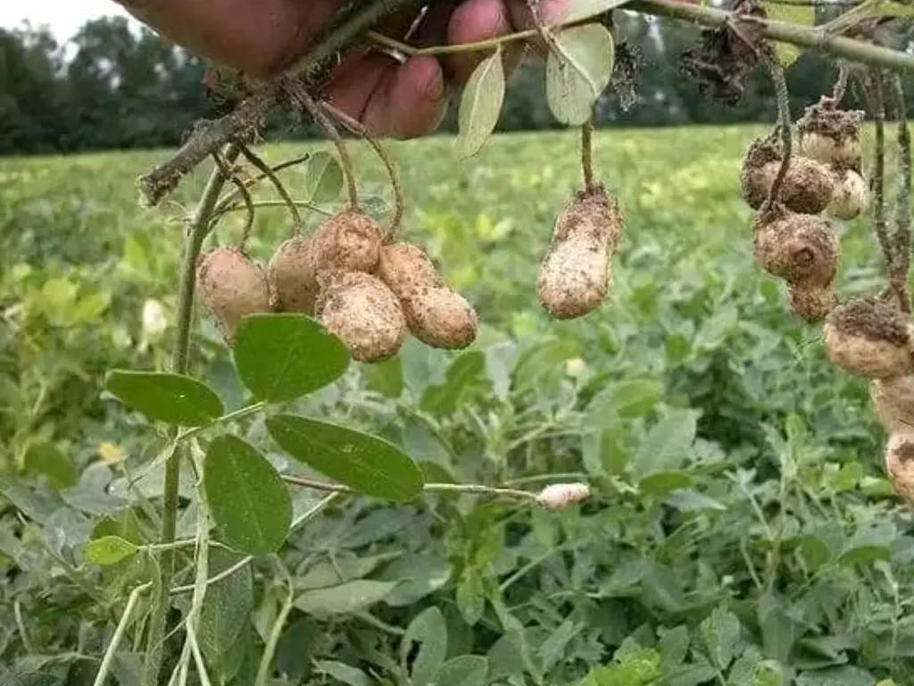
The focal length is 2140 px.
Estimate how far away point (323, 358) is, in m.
0.54
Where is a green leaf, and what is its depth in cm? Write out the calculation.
Position in the image: (348, 456)
Endpoints: (267, 422), (422, 489)
Size in pixels = sqrt((422 - 267)**2 + (489 - 422)**2) = 169 px
Real size ~ 4.5 cm
Distance from the camera = focal length * real size / size in pixels = 2140 * 4.5 / 169 = 57.0 cm
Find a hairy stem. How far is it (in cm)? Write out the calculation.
Position in the image: (901, 199)
Endpoints: (895, 74), (906, 313)
Size in pixels = sqrt((906 - 895)**2 + (313 - 74)**2) = 239 px
Real size ~ 6.7 cm
Distance from the camera = focal length * real size / size in pixels = 2140 * 6.7 / 239 = 60.0 cm
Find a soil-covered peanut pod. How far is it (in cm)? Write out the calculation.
Position in the image: (580, 255)
Endpoints: (559, 318), (602, 186)
Size in pixels = sqrt((602 - 559)**2 + (318 - 186)**2) = 139 px
Real size ~ 3.8 cm
Distance from the camera = focal length * real size / size in pixels = 2140 * 3.8 / 139 = 58.5 cm
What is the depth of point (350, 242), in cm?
60.4
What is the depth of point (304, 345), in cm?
53.9
